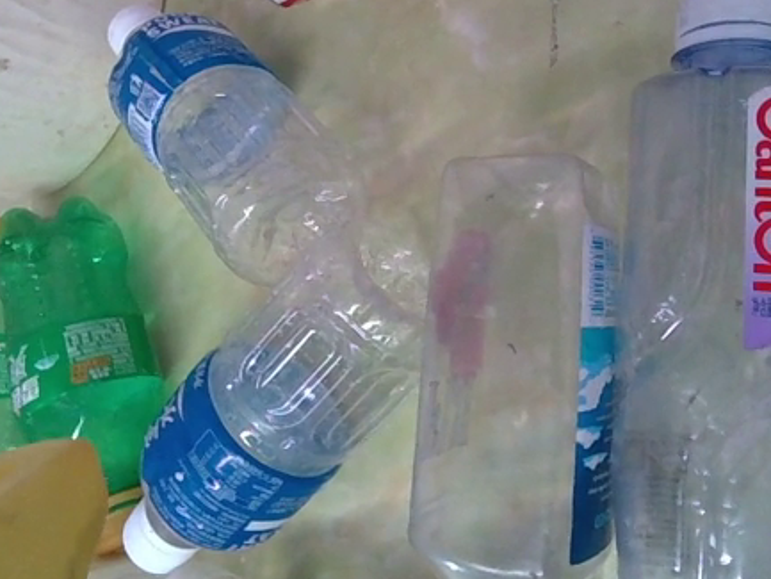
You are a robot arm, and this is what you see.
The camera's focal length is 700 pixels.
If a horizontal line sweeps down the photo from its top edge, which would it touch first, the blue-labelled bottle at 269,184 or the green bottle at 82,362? the blue-labelled bottle
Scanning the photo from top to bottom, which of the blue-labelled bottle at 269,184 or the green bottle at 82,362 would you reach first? the blue-labelled bottle
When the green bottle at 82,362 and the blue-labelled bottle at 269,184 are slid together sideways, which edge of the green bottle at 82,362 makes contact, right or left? right
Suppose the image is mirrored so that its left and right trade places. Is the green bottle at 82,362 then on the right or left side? right
